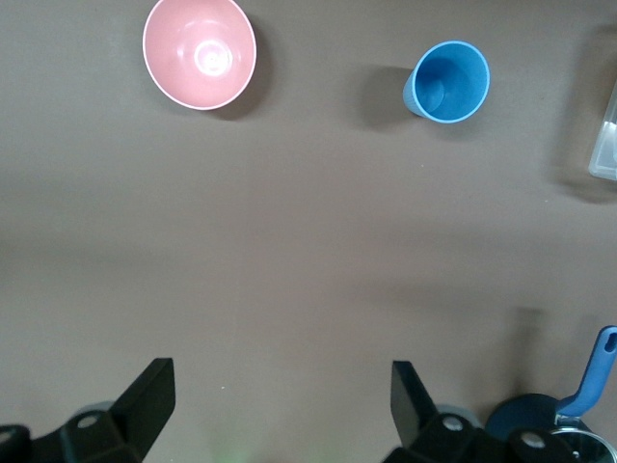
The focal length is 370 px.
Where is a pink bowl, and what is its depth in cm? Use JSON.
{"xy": [200, 48], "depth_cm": 47.7}
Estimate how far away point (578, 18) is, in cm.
47.3
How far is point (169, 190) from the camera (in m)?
0.537
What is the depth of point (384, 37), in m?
0.482
